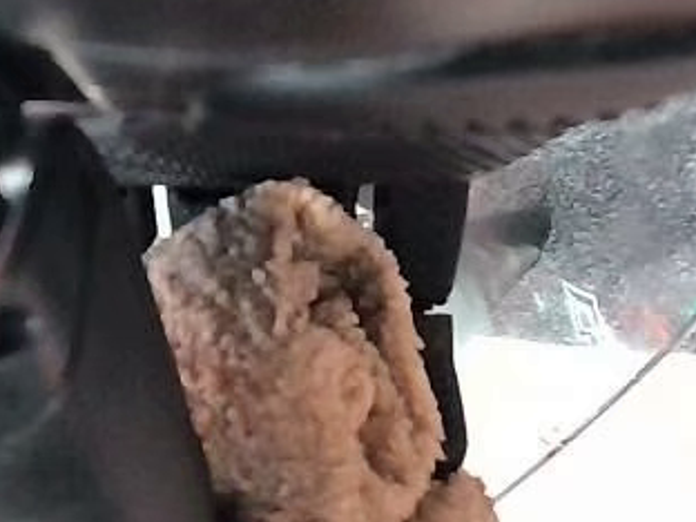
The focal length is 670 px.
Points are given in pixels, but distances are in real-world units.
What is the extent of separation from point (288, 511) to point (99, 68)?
0.056 meters

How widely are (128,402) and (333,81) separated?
1.43 inches

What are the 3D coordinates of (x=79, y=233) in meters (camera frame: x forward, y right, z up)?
(0.061, -0.025, 0.003)

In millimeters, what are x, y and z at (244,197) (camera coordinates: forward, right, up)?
(88, -14, 8)

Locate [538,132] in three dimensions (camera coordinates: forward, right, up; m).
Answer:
(0.069, 0.017, 0.012)

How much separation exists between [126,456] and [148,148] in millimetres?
35

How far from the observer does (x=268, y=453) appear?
3.22 inches

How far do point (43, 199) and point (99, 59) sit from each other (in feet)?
0.043

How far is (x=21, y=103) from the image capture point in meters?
0.058

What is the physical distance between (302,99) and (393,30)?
1.0 cm

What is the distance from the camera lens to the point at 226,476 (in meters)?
0.082

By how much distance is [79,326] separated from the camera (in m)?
0.058

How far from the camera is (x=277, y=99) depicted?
61 millimetres

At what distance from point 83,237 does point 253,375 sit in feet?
0.097

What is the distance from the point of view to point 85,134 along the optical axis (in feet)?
0.216

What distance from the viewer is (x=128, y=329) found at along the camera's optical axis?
6.7 centimetres

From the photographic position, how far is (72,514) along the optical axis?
0.062m

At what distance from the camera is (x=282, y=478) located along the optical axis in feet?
0.268
